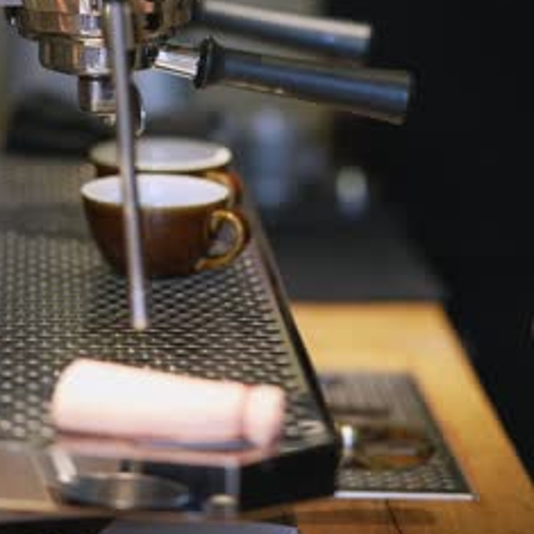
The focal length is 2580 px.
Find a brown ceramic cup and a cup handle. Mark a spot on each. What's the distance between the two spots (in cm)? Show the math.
Brown ceramic cup: pixel (169, 223), depth: about 147.2 cm
Cup handle: pixel (237, 239), depth: about 149.1 cm
Gap in the image plane: about 4.0 cm
Depth gap = 149.1 - 147.2 = 1.9 cm
Distance = sqrt(gap in the image plane^2 + depth gap^2) = sqrt(4.0^2 + 1.9^2) = 4.4 cm
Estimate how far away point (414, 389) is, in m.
1.695
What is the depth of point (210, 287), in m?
1.465
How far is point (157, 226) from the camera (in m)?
1.471
